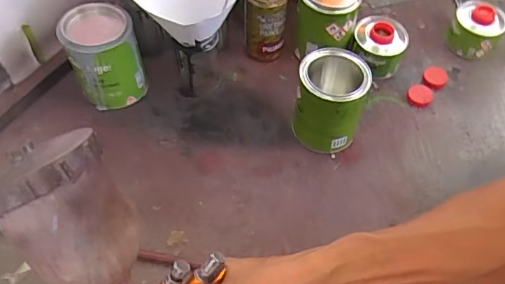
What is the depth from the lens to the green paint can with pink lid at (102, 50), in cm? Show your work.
Edges: (81, 4), (129, 106)
Physical size across the view ≈ 18.7 cm
Apparent size = √((129 − 81)² + (106 − 4)²) = 113 px
Focal length ≈ 460 px
Distance = focal length × physical size / apparent size = 460 × 18.7 / 113 = 76.1 cm
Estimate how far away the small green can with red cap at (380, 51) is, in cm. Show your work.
Edges: (380, 16), (380, 79)
Physical size across the view ≈ 12.2 cm
Apparent size = 79 − 16 = 63 px
Distance = focal length × physical size / apparent size = 460 × 12.2 / 63 = 89.1 cm
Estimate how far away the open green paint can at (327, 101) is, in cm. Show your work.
Edges: (332, 48), (332, 155)
Physical size across the view ≈ 17.3 cm
Apparent size = 155 − 48 = 107 px
Distance = focal length × physical size / apparent size = 460 × 17.3 / 107 = 74.4 cm
